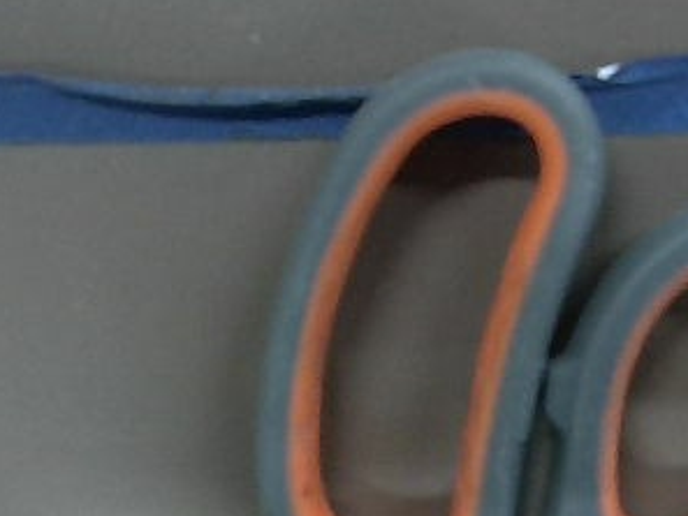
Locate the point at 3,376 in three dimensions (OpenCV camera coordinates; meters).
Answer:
(-0.045, 0.016, 0.148)

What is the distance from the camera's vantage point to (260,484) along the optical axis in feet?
0.469

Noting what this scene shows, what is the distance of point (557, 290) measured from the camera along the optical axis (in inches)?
5.24

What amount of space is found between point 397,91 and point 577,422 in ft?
0.156

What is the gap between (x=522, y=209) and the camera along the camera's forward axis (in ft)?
0.454

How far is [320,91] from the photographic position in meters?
0.139

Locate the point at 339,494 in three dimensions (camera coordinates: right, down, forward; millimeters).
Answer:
(-1, 32, 144)

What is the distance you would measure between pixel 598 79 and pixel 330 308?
0.045 meters

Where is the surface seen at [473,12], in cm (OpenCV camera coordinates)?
(1.6, -3.1, 13.7)

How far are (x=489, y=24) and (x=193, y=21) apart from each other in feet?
0.124

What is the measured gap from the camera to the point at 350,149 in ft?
0.450

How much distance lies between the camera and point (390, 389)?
5.61 inches

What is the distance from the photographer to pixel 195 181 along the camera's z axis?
143 mm

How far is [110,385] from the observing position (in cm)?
14.6

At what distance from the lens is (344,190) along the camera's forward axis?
137 mm

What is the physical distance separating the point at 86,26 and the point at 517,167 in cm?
5.8

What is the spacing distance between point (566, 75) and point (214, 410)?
2.51 inches

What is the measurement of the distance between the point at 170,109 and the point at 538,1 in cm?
4.9
